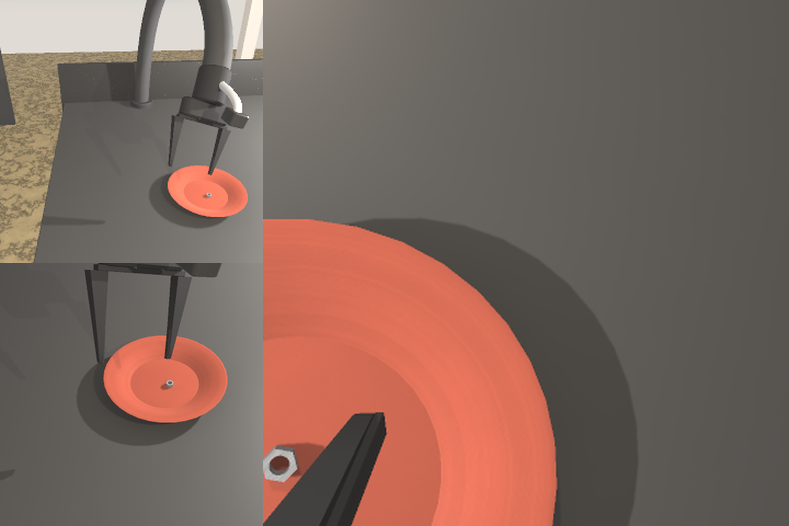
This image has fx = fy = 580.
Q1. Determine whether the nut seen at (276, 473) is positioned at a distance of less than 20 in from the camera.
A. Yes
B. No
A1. A. Yes

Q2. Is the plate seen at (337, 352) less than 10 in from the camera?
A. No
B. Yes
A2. B. Yes

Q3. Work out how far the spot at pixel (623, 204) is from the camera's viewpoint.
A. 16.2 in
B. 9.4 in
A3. B. 9.4 in

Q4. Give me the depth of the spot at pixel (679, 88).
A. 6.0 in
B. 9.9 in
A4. B. 9.9 in

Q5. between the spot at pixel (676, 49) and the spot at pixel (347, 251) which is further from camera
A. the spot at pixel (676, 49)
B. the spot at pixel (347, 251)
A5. A. the spot at pixel (676, 49)

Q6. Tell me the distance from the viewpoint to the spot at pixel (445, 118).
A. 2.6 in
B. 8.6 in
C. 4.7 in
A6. B. 8.6 in

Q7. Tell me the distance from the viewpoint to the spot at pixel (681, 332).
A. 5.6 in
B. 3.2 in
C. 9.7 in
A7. C. 9.7 in

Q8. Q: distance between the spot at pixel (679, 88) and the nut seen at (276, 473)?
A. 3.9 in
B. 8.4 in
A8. B. 8.4 in

